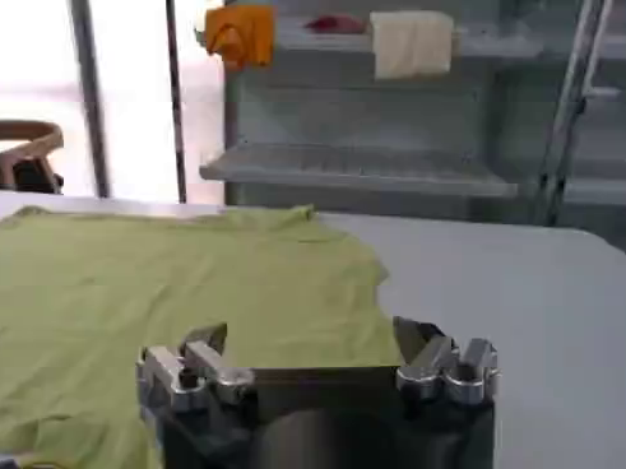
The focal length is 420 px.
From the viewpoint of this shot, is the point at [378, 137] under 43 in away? No.
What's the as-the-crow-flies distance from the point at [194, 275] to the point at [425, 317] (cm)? 24.6 cm.
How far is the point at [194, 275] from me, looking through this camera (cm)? 46.0 cm.
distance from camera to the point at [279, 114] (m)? 1.531 m.
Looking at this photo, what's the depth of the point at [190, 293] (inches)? 16.7 in.
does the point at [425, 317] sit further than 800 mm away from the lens No.
